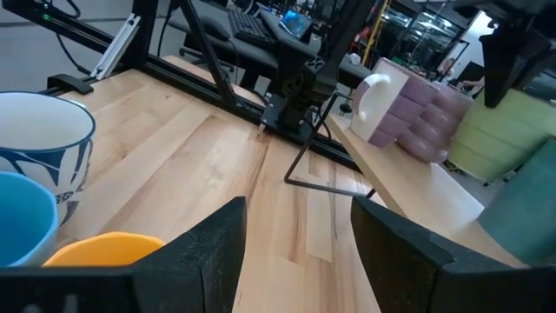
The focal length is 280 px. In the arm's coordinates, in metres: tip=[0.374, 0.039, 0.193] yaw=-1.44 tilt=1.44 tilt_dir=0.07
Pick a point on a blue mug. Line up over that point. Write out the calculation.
Blue mug: pixel (28, 209)
Spot straight below the gripper: below the picture
Error right in the picture ≈ -0.143 m
Error up in the picture ≈ 0.065 m
Picture right, in the arm's axes = (cos(yaw), sin(yaw)) = (cos(-1.44), sin(-1.44)) = (0.130, -0.991)
Picture up, in the arm's axes = (-sin(yaw), cos(yaw)) = (0.991, 0.130)
Move = error right * picture right + error up * picture up = -0.143 * (0.130, -0.991) + 0.065 * (0.991, 0.130) = (0.046, 0.150) m
Target = tip + move = (0.374, 0.039) + (0.046, 0.150) = (0.420, 0.189) m
Length of the move = sqrt(0.046^2 + 0.150^2) = 0.157 m
Lined up already (within 0.02 m)? 0.157 >= 0.02, so no
